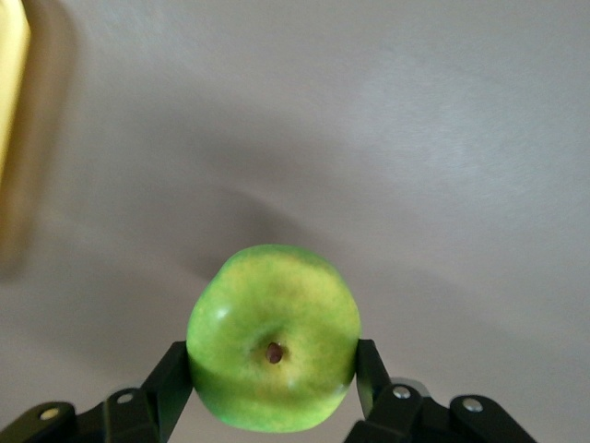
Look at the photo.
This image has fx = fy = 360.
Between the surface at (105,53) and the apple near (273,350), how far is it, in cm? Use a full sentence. The actual distance between the apple near (273,350) and the surface at (105,53) is close to 26.6 cm.
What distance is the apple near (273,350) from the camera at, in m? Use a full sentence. In this image, the depth of the apple near (273,350) is roughly 0.129 m.
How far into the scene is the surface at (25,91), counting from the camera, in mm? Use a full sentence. The surface at (25,91) lies at roughly 288 mm from the camera.
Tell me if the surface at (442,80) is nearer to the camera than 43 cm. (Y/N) Y
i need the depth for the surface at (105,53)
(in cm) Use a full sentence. The estimated depth of the surface at (105,53) from the camera is 27.2 cm.
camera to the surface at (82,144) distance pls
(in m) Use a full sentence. The surface at (82,144) appears at a camera distance of 0.292 m.
